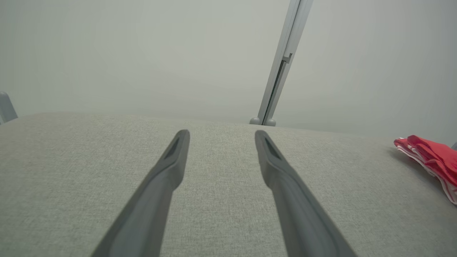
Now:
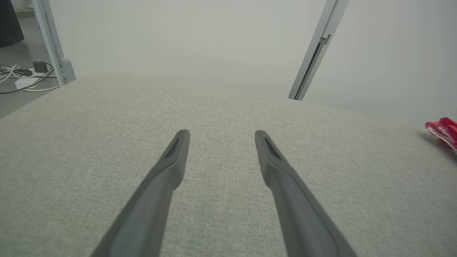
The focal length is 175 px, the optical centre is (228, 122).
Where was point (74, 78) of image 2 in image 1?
[15, 116]
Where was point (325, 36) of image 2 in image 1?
[287, 55]
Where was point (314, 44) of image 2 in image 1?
[277, 63]
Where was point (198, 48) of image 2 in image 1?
[156, 74]
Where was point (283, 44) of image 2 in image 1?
[246, 65]
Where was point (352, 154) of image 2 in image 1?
[328, 198]
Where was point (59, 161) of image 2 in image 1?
out of view
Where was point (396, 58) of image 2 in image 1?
[355, 71]
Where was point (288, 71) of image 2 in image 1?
[254, 91]
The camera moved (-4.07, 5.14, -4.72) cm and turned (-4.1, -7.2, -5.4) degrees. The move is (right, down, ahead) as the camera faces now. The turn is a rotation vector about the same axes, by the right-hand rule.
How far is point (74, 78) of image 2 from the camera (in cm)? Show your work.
In image 1: (15, 116)
Lens distortion: too large to triangulate
Estimated depth ≈ 80.2 cm
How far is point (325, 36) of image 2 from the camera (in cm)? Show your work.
In image 1: (287, 55)
Lens distortion: small
With the camera's turn undone = (287, 55) rotated by (4.1, 7.2, 5.4) degrees = (322, 43)
Parallax in y = 43 - 36 = 7 px, too small to triangulate
Estimated depth ≈ 61.6 cm
